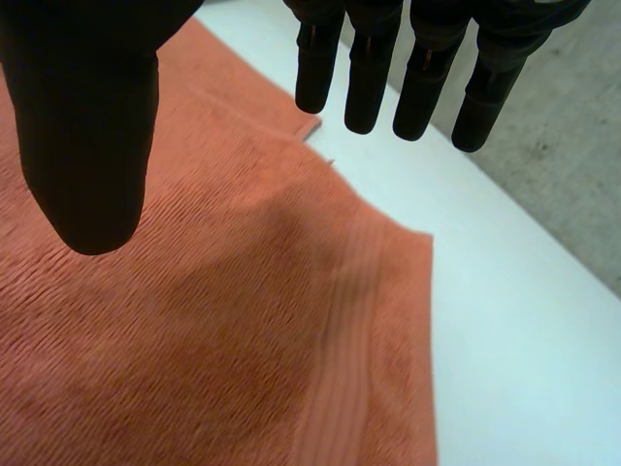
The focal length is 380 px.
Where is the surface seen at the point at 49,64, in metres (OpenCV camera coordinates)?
(-0.040, -0.026, 0.059)

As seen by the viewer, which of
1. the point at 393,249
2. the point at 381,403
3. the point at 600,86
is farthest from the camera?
the point at 600,86

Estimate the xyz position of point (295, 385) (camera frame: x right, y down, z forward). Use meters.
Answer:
(-0.005, 0.071, 0.173)

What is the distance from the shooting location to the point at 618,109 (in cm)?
45.3

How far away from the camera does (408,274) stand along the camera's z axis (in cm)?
27.2

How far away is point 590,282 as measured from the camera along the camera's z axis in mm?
479

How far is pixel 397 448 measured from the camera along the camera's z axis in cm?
18.2

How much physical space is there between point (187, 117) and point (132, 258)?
0.125 metres

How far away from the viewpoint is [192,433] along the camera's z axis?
0.143 m

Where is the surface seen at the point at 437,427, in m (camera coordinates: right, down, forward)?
(0.075, 0.114, 0.218)

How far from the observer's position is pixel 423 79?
147 millimetres

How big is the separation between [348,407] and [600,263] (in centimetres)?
49.3

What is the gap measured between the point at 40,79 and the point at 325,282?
182mm

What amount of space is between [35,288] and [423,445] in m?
0.190

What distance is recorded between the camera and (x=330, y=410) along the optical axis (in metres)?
0.175

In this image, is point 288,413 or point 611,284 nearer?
point 288,413

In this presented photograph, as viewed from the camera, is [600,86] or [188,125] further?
[600,86]

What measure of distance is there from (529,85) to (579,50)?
0.206 ft

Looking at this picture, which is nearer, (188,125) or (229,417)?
(229,417)

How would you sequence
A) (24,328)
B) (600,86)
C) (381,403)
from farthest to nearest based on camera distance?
(600,86) > (381,403) > (24,328)

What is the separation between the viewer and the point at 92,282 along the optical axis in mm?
156

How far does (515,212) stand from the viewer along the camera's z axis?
509 millimetres
